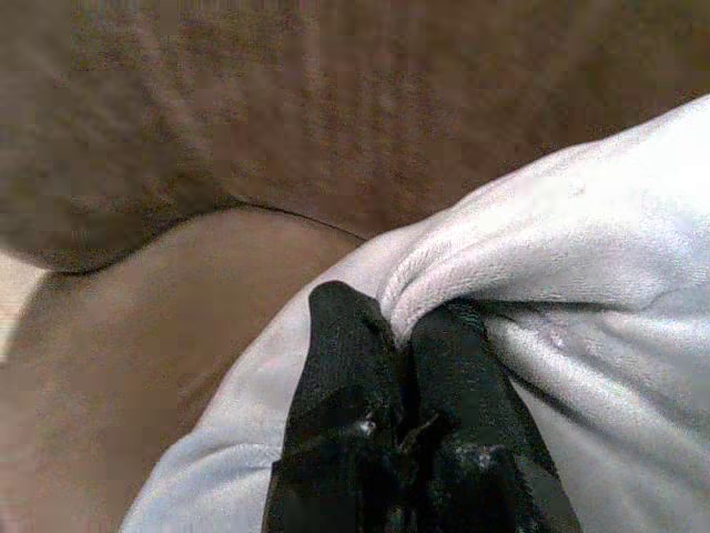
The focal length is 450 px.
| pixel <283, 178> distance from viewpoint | 492 mm |
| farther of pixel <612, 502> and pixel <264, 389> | pixel <264, 389> |
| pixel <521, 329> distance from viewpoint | 87 mm |
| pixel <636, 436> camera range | 81 mm |
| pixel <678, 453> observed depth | 79 mm |
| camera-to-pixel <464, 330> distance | 76 mm |
